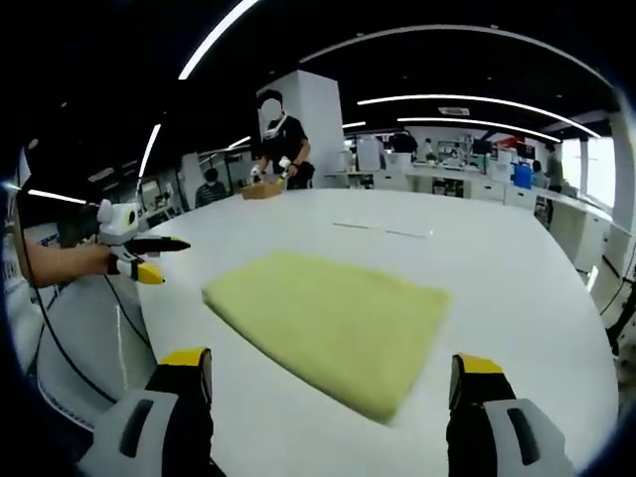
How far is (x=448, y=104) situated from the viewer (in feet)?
13.053

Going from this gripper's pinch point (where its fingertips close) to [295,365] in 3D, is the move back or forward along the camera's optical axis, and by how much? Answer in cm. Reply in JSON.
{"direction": "forward", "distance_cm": 7.6}

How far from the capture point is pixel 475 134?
400.0 centimetres

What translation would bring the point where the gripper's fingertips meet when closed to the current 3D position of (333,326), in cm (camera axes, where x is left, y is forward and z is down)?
(0.4, 12.2, 3.1)

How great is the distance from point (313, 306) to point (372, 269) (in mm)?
139

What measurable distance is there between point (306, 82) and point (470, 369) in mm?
3656

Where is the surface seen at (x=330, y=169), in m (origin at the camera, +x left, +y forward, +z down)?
(-0.043, 2.998, -1.305)

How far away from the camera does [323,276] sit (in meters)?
0.347

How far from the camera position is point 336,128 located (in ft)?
10.332

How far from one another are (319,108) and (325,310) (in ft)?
11.488

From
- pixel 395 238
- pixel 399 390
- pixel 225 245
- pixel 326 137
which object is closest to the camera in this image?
pixel 399 390

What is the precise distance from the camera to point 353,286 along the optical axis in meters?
0.312

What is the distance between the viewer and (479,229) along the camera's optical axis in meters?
0.507

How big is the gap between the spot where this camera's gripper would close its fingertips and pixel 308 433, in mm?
101

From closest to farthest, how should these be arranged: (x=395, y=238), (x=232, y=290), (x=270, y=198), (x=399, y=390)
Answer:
(x=399, y=390) → (x=232, y=290) → (x=395, y=238) → (x=270, y=198)

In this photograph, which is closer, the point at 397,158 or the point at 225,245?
the point at 225,245

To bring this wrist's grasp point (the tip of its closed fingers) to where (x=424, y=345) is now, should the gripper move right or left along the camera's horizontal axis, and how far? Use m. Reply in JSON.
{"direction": "right", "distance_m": 0.092}

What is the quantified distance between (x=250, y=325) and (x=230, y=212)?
100.0cm

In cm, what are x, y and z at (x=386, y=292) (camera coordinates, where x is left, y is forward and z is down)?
(-8.2, 28.5, 5.1)

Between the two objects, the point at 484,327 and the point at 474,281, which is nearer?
the point at 484,327

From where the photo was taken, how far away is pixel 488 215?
616 mm

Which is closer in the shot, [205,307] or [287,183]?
[205,307]

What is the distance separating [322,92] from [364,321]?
375.6 cm

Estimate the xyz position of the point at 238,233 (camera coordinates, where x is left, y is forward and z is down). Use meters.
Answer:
(0.317, 0.699, -0.081)

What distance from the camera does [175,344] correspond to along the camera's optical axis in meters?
0.236

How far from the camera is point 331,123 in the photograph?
3033 mm

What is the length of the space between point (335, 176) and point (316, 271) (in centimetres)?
286.3
